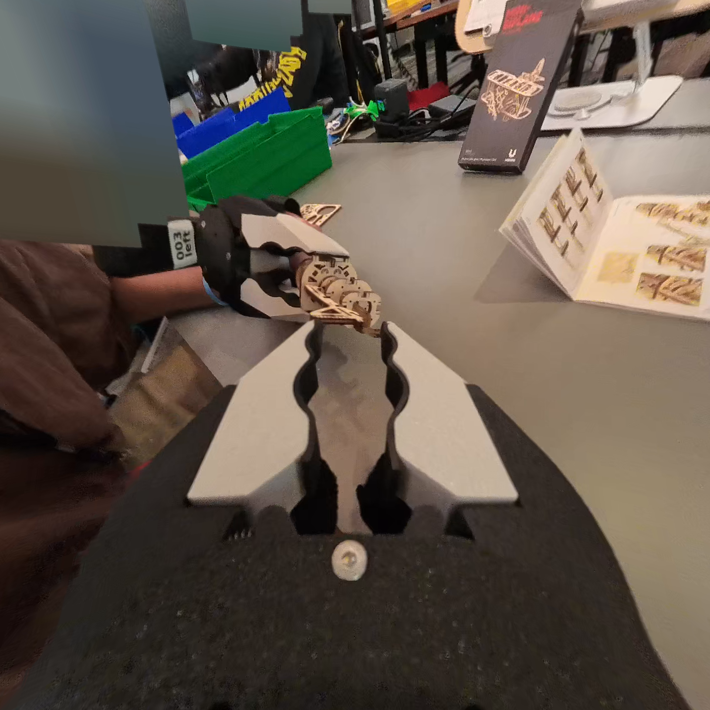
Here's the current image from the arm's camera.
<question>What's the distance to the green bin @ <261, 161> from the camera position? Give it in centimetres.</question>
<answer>54.8</answer>
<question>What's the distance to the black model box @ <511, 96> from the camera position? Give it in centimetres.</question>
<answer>38.8</answer>
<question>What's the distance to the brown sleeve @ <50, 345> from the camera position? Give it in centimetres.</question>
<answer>28.0</answer>
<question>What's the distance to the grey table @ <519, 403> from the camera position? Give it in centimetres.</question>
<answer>21.3</answer>
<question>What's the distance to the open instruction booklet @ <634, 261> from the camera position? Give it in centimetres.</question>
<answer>25.7</answer>
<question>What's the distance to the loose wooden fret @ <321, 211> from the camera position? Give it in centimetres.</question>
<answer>52.2</answer>
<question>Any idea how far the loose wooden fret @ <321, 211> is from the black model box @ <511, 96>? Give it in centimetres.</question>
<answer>30.7</answer>
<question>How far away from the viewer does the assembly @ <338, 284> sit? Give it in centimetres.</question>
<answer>19.2</answer>
